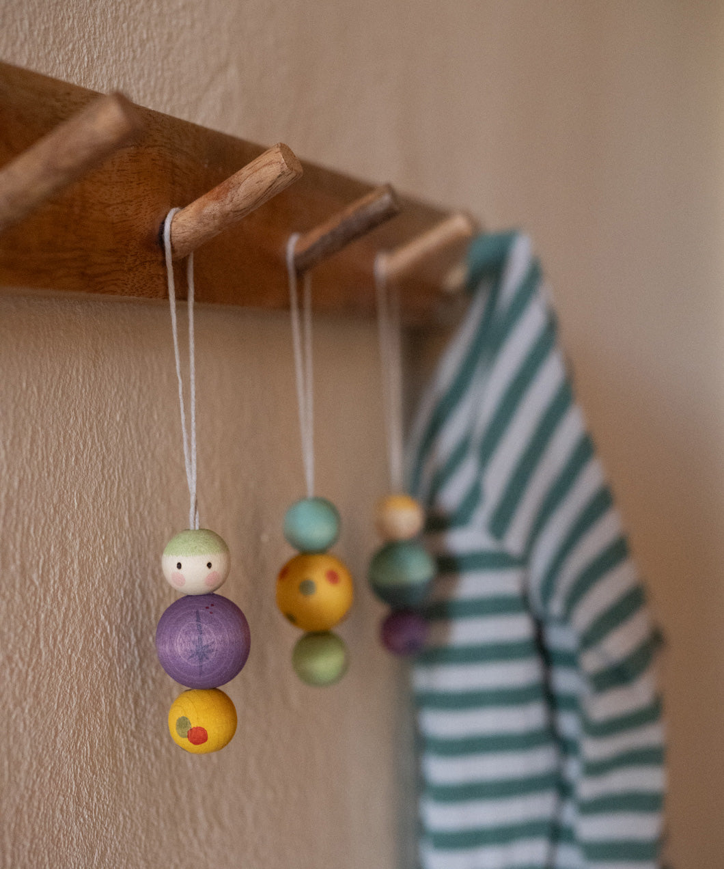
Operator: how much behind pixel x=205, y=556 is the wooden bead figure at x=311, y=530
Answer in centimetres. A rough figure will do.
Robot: By about 6 centimetres.
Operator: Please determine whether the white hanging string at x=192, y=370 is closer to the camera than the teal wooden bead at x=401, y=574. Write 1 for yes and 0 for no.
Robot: 1
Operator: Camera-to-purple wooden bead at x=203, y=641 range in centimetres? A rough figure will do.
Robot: About 35 centimetres.
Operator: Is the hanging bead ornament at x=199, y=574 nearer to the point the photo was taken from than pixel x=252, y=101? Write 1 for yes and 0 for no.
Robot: 1
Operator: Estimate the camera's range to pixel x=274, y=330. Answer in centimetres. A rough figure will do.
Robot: The camera is 45 centimetres from pixel x=274, y=330.
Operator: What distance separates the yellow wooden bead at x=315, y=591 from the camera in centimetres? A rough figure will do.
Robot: Approximately 40 centimetres.
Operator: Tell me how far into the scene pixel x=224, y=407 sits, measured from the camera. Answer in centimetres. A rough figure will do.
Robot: Its depth is about 43 centimetres.
